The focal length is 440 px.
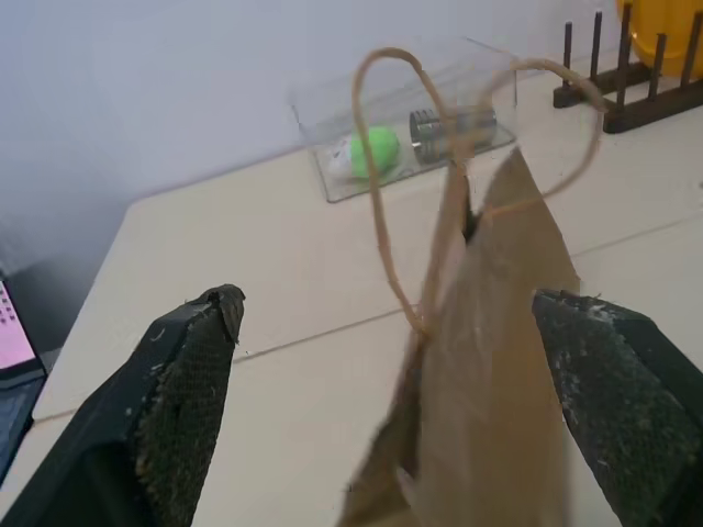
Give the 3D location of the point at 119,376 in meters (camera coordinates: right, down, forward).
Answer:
(-0.036, 0.017, 0.066)

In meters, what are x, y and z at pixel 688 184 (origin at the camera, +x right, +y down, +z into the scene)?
(0.294, -0.073, 0.372)

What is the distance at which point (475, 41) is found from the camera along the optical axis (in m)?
0.587

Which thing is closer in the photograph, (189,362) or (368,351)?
(189,362)

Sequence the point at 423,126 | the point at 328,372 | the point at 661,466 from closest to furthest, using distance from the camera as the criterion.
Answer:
the point at 661,466 → the point at 328,372 → the point at 423,126

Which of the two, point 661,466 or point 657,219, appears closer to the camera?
point 661,466

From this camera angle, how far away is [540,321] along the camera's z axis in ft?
0.317

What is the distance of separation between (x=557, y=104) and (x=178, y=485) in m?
0.595

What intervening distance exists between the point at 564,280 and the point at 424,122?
286 mm

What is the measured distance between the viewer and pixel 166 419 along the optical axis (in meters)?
0.064

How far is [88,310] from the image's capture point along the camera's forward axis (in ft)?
1.548

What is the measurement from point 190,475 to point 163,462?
0.012m

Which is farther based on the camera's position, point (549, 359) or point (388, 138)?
point (388, 138)

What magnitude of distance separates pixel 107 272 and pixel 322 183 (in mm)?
282

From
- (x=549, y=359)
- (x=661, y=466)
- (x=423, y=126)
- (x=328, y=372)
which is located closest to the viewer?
(x=661, y=466)

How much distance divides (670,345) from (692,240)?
330mm

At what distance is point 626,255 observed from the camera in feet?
1.079

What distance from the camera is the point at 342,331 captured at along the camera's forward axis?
13.30 inches

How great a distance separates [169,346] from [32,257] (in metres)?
0.780

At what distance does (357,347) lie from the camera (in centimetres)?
32.1

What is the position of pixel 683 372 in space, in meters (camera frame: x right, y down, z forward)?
(0.049, 0.015, 0.064)

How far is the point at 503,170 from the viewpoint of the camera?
0.221 meters

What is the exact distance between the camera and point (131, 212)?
64.1 cm
